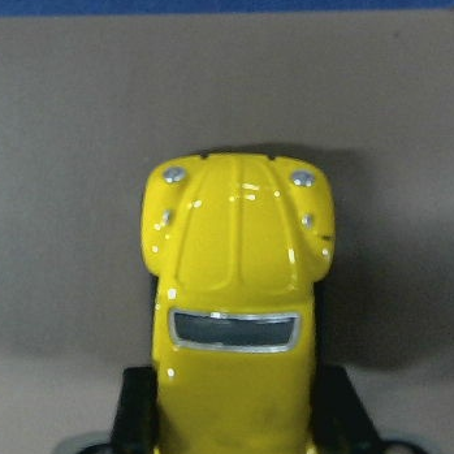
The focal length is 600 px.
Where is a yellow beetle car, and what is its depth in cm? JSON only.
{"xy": [236, 284], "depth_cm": 13.9}
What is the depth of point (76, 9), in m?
0.167
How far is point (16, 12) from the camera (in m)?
0.168
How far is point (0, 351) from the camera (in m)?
0.181
